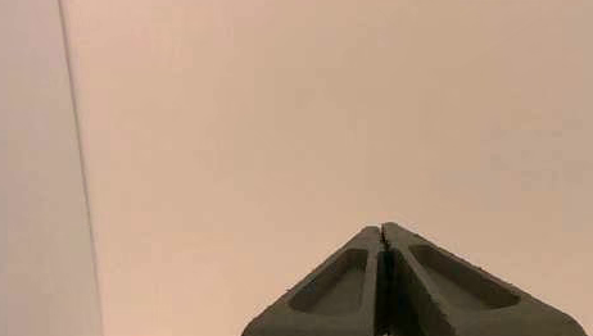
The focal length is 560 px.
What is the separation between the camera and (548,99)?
1.835 feet

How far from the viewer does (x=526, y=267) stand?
2.053 feet

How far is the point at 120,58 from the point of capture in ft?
1.936

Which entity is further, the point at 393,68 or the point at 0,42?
the point at 393,68

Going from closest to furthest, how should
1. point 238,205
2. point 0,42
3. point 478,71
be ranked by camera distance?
point 0,42, point 478,71, point 238,205

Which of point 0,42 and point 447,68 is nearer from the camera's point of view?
point 0,42

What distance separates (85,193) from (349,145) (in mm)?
299

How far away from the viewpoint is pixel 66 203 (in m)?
0.601

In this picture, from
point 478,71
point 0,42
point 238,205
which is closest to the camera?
point 0,42

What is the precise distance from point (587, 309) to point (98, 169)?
588mm

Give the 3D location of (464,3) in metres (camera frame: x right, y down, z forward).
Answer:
(0.167, -0.164, 0.536)

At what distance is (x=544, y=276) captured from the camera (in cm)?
62.8

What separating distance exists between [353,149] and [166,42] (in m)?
0.223

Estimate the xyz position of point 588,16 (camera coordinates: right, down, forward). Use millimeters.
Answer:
(293, -153, 528)

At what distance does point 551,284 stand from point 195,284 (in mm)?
416

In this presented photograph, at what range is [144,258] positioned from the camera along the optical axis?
0.661m

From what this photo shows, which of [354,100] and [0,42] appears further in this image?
[354,100]

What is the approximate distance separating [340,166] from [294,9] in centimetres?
17.1

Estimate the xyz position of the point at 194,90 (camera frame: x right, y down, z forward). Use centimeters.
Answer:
(-10.5, -8.2, 59.4)

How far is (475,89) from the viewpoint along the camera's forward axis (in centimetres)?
56.3

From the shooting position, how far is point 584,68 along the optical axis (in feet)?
1.789

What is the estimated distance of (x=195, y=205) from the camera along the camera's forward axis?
25.02 inches

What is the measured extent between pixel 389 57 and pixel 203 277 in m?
0.331
